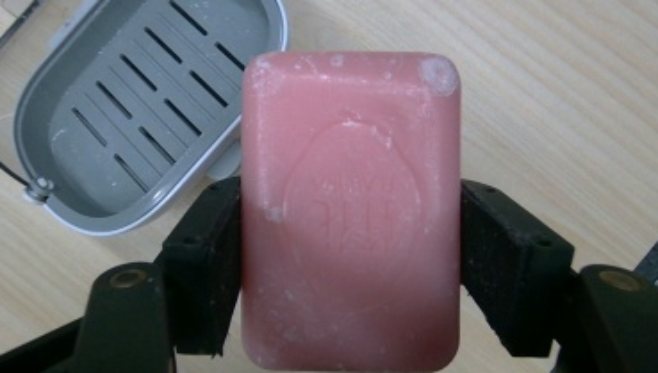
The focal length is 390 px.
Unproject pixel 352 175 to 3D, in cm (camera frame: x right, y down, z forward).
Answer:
(0.5, -0.2, 8.1)

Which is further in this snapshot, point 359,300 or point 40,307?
point 40,307

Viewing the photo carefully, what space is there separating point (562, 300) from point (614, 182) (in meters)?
0.18

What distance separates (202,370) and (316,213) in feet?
0.59

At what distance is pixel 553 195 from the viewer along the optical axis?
216mm

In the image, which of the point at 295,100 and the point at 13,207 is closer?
the point at 295,100

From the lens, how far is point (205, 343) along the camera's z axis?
0.07 meters

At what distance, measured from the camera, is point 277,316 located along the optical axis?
0.275 feet

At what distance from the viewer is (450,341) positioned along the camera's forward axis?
87mm

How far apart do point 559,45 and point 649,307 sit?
0.19m

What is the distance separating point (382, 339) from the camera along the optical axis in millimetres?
85

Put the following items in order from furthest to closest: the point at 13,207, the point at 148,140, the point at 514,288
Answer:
the point at 13,207 → the point at 148,140 → the point at 514,288

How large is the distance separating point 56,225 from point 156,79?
0.11m

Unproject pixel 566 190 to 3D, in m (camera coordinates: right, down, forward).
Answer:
(0.130, 0.002, 0.216)

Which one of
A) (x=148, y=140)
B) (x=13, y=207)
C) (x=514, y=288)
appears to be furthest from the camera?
(x=13, y=207)

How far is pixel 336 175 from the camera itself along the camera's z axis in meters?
0.08

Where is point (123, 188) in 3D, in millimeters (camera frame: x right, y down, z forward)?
(-89, 1, 164)

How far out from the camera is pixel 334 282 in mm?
83

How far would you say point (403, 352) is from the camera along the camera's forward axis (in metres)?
0.09

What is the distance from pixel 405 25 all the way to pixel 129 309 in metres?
0.19

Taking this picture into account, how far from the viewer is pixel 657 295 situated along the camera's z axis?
0.07 meters

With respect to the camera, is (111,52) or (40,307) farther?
(40,307)
